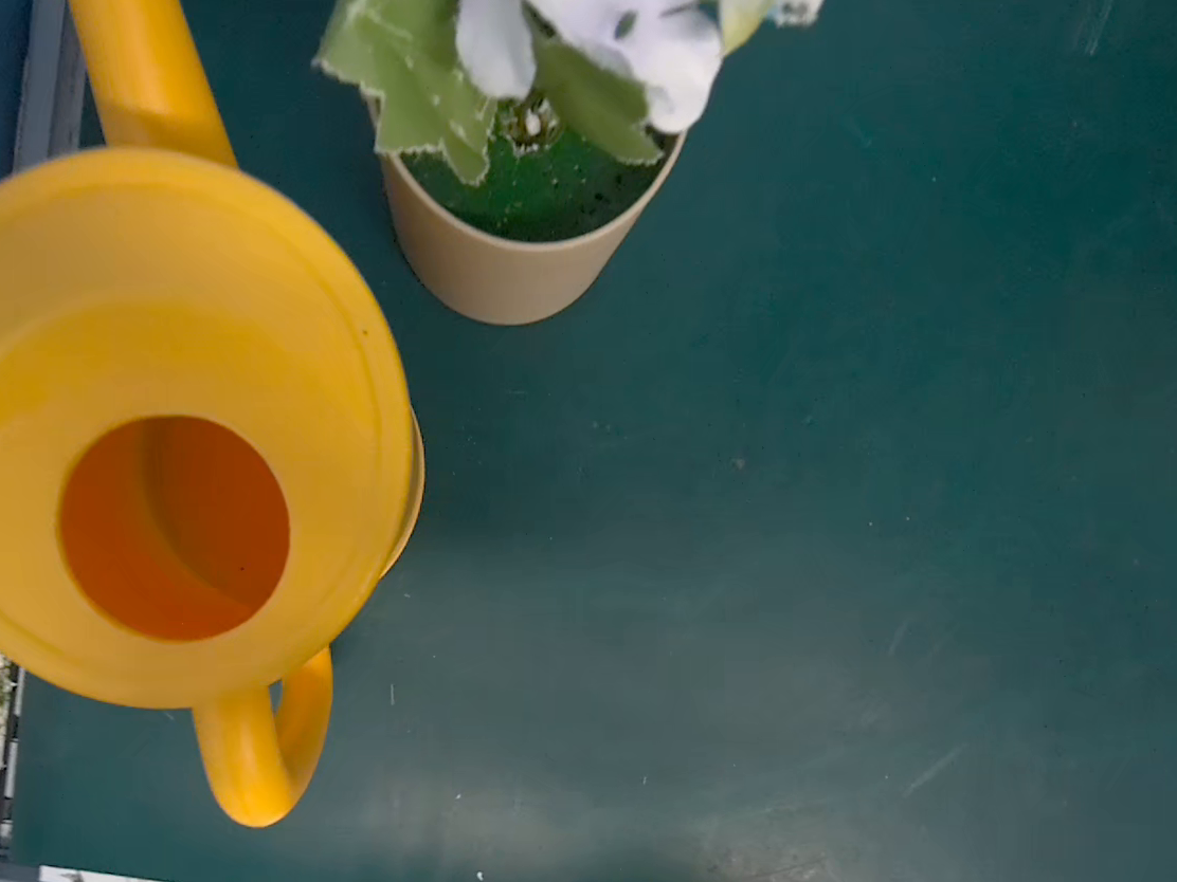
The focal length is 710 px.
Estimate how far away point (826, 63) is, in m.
0.250
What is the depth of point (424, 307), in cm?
24.8
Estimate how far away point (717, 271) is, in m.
0.254
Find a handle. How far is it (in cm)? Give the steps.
Position in the image: (151, 91)
Edge pixels: (80, 42), (180, 7)
Apparent size = √((180 − 80)² + (42 − 7)²) = 106 px
True size ≈ 1.8 cm
Depth = focal length × true size / apparent size = 710 × 1.8 / 106 = 12.1 cm
